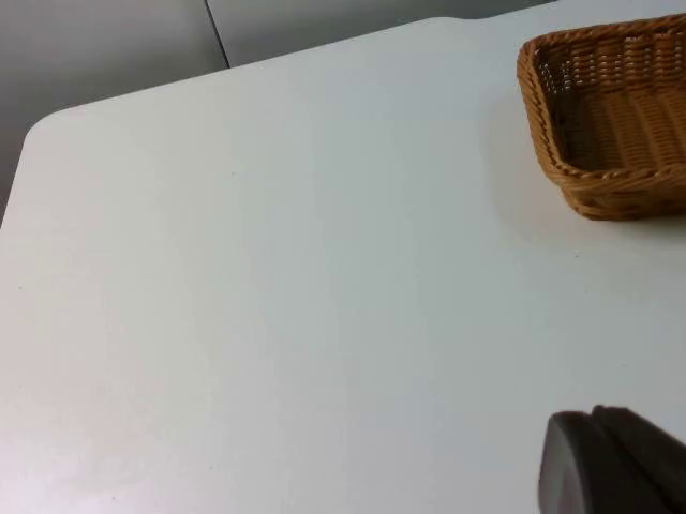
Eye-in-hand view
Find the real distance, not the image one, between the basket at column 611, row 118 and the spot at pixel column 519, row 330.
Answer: 23.8 cm
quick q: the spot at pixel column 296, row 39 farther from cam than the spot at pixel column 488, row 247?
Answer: Yes
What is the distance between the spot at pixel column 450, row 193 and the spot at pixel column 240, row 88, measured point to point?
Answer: 30.5 cm
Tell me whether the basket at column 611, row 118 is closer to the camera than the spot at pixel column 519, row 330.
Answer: No
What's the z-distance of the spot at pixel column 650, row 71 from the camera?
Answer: 59.6 cm
